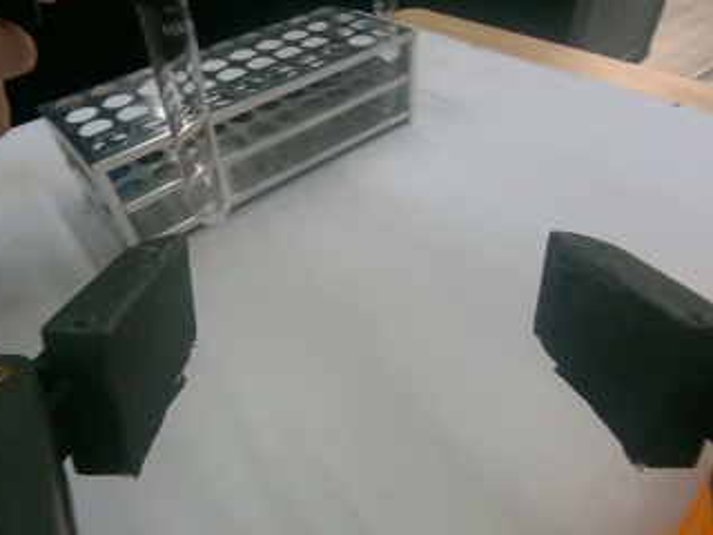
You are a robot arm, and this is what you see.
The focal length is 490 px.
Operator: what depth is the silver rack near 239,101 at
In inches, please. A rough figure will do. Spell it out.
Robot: Eleven inches.
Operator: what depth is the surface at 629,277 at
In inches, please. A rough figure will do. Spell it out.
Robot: Three inches.
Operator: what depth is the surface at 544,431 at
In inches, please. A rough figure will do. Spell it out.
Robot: Eight inches.
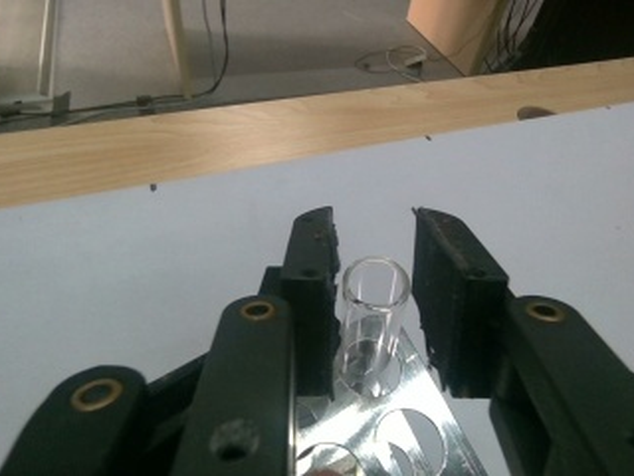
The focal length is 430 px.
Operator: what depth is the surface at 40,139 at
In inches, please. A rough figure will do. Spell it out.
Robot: Twelve inches.
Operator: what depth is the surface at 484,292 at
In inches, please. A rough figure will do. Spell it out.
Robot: Three inches.
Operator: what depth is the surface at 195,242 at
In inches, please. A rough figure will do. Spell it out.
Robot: Nine inches.
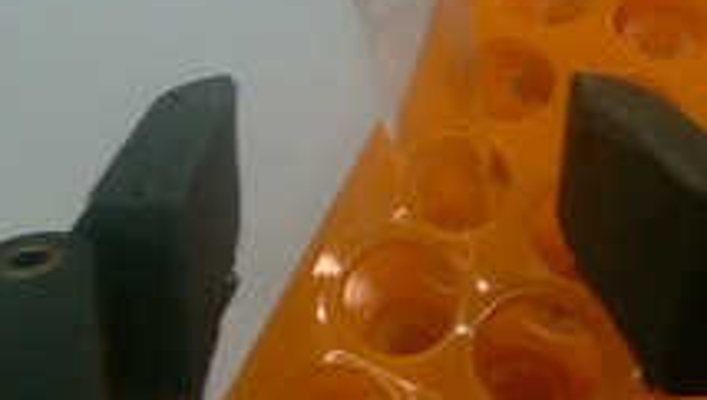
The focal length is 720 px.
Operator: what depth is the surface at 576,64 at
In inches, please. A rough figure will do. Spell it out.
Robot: Five inches.
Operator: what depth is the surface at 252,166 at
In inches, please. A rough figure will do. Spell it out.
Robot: Seven inches.
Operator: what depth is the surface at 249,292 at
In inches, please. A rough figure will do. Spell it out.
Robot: Seven inches.
